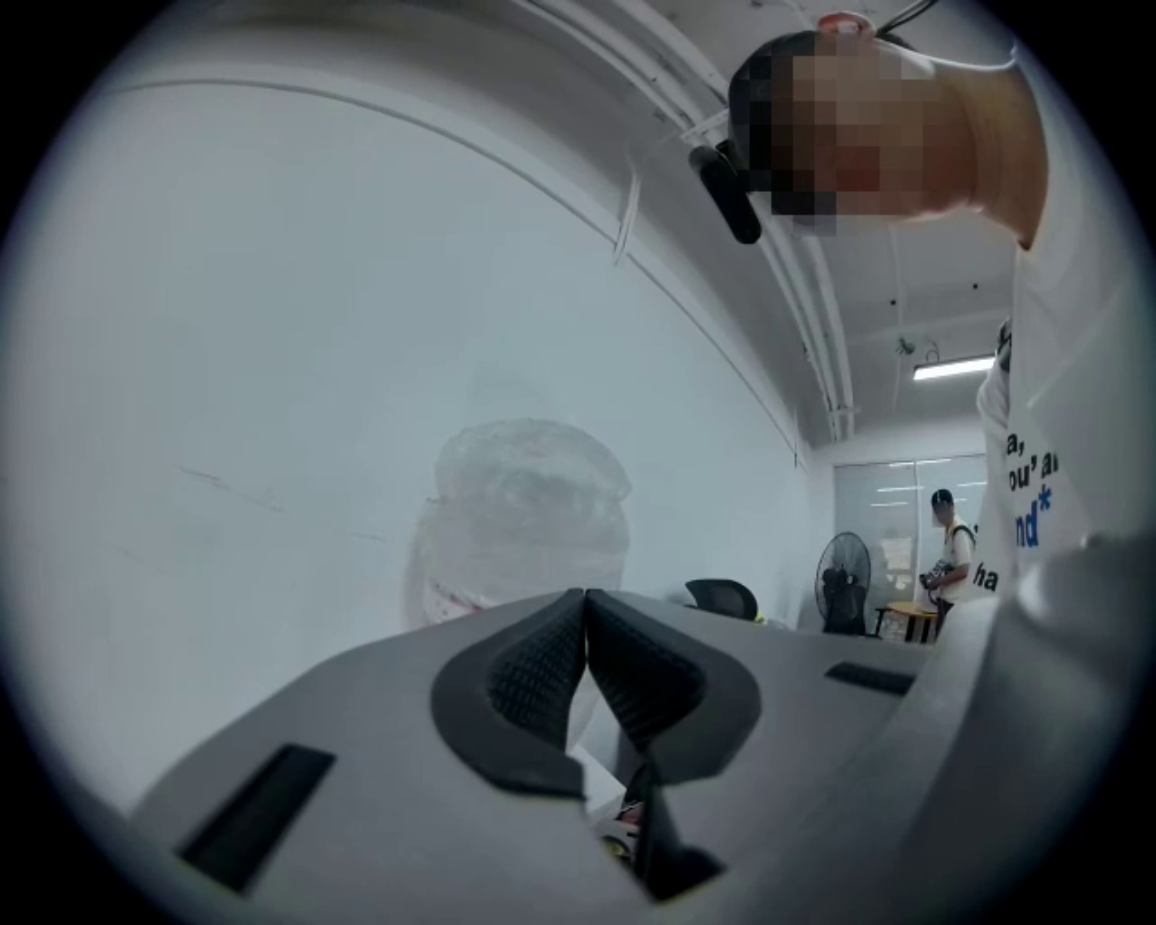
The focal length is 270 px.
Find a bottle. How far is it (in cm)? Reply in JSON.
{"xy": [528, 515], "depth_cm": 25.4}
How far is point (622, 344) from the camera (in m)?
0.720
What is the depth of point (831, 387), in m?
1.882
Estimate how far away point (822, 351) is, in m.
1.541
